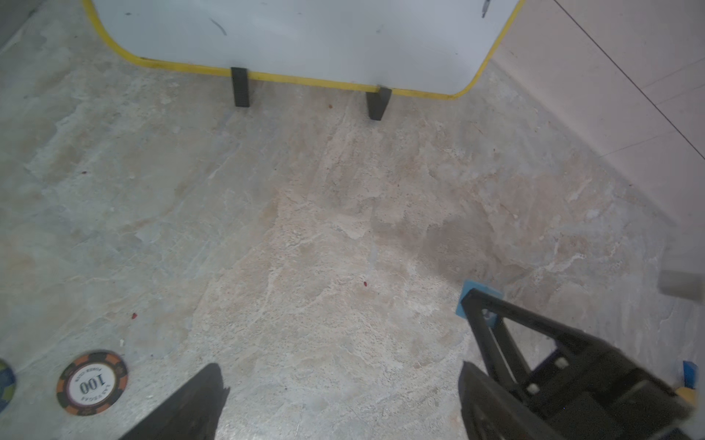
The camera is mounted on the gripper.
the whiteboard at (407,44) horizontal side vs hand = right
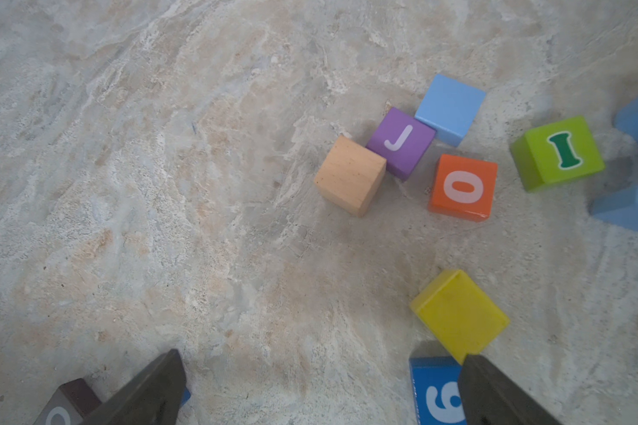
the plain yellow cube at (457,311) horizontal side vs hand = right
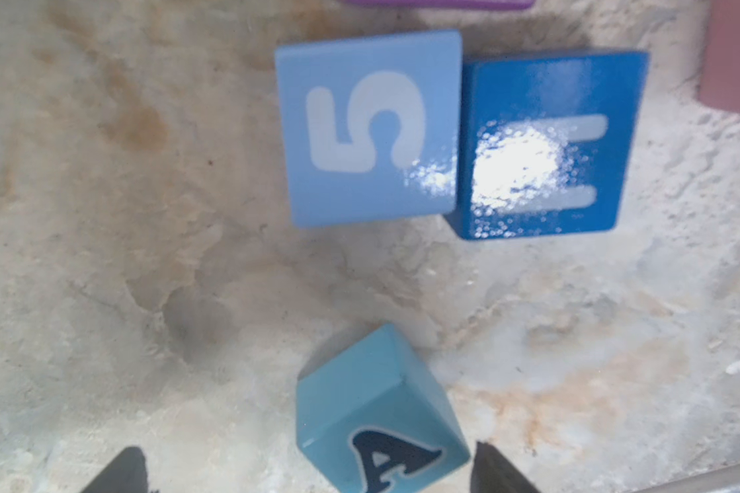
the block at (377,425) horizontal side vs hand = right
